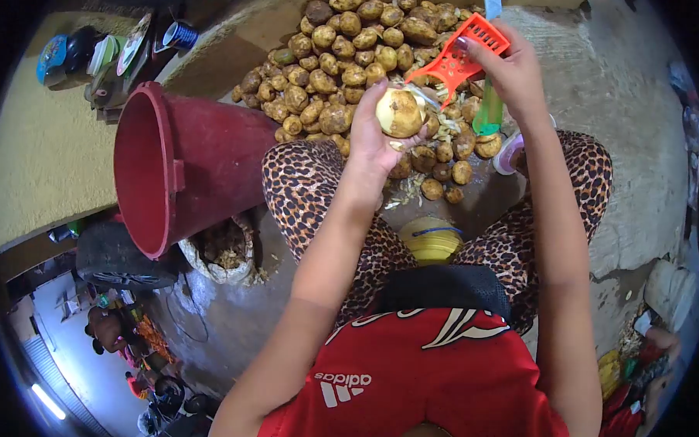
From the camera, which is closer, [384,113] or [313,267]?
[384,113]

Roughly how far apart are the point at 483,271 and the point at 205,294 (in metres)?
1.439

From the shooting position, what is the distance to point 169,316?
149.0 cm

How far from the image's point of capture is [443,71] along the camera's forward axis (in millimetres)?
211

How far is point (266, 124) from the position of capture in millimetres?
681

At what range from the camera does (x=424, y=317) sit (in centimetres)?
23.8

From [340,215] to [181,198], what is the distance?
1.109 ft

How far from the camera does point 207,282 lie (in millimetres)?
1158

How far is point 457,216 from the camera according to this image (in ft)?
2.383

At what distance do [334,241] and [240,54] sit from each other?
0.718 meters

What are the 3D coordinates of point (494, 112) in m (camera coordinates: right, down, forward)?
(0.165, -0.121, 0.216)

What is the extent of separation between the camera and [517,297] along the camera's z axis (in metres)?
0.285

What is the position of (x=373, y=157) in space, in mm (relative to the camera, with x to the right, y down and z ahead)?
(29, -74, 279)

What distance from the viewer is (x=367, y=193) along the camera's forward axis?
0.295 meters

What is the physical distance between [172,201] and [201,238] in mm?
632

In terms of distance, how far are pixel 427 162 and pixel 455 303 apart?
1.648ft

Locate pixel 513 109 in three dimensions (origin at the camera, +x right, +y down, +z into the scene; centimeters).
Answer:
(16.2, -10.8, 17.7)

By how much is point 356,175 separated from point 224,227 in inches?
35.09

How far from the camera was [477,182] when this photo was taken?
67.6 cm
